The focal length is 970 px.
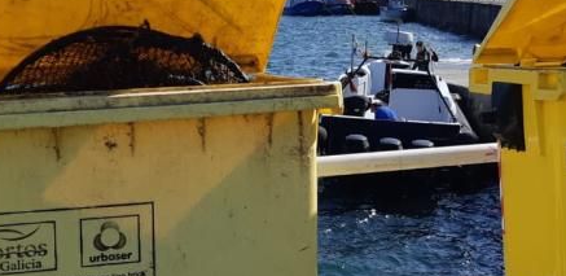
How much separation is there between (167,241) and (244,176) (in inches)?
9.9

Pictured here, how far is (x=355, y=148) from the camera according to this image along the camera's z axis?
1577 centimetres

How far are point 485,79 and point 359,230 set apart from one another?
43.3ft

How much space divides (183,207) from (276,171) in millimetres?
255

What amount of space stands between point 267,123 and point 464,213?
1527cm

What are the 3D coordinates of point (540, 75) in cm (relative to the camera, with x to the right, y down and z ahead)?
(74, -18, 274)

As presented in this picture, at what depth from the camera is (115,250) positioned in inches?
98.4

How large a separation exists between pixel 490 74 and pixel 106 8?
1264 millimetres

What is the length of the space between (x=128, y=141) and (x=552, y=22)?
1.53 metres

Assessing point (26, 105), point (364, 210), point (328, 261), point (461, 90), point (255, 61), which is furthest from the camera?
point (461, 90)

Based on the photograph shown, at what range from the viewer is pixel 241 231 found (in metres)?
2.56

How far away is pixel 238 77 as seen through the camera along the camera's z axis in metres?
3.05

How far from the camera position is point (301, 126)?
2.56 meters

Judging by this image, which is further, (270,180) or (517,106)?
(517,106)

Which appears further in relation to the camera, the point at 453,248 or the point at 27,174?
the point at 453,248

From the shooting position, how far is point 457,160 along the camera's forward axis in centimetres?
369

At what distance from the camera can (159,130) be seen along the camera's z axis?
2490mm

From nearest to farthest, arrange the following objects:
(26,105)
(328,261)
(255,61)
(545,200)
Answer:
(26,105)
(545,200)
(255,61)
(328,261)

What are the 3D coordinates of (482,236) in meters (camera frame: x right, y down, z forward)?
(3.19, 1.58, 15.38)

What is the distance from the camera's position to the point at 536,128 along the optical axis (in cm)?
289

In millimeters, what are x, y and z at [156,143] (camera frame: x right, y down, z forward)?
(-317, 12, 2492)

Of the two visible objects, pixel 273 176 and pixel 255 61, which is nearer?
pixel 273 176

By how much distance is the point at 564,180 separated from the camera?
109 inches
